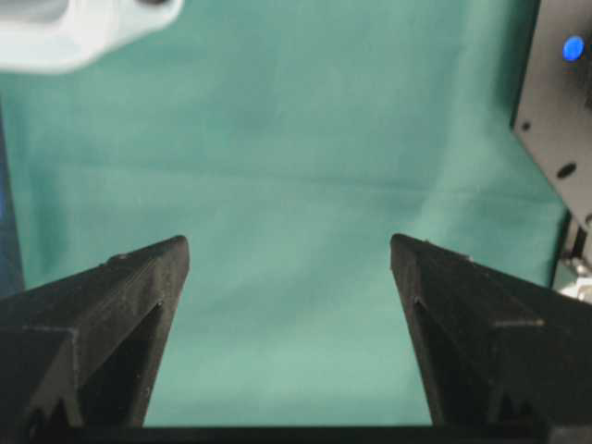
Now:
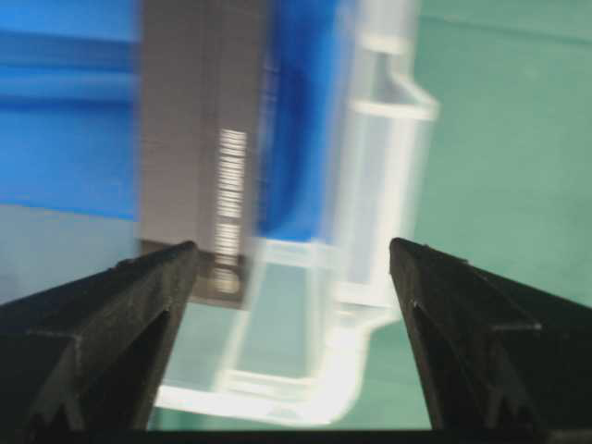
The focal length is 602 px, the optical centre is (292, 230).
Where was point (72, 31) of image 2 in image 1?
out of view
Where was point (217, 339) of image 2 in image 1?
out of view
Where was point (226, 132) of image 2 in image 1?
out of view
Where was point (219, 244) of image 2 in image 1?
out of view
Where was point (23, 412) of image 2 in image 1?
on the gripper
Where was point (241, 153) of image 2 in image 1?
out of view
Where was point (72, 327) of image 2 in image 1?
on the gripper
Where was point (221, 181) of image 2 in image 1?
out of view
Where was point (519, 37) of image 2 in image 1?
out of view
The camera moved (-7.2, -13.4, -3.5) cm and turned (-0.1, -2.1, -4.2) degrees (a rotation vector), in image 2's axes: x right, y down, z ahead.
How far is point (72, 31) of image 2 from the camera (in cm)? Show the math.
Match in image 1: out of view, so can't triangulate
Estimated depth ≈ 32.4 cm
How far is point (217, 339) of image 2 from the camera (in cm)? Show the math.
Match in image 1: out of view, so can't triangulate
Estimated depth ≈ 28.6 cm
